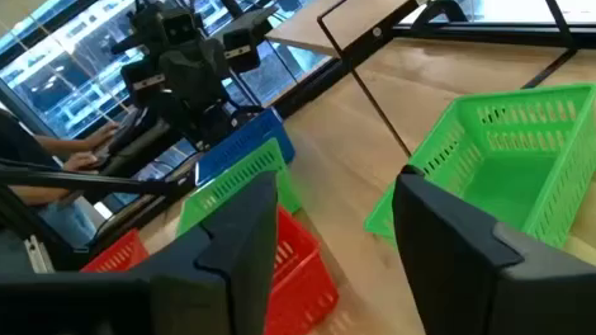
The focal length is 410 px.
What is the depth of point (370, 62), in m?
0.761
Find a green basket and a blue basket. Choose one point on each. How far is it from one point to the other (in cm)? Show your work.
Green basket: at (507, 152), depth ≈ 34.6 cm
Blue basket: at (261, 128), depth ≈ 66.5 cm
Offset across the image ≈ 23.7 cm
Depth offset = 66.5 − 34.6 = 31.9 cm
Total distance = √(offset across the image² + depth offset²) = √(23.7² + 31.9²) = 39.7 cm
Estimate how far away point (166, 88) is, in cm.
56.6
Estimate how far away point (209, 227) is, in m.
0.072
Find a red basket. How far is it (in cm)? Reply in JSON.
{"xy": [123, 255], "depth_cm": 58.8}
